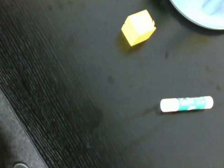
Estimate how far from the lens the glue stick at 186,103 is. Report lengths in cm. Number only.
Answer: 44.8
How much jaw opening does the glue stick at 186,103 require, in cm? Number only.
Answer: 2.1
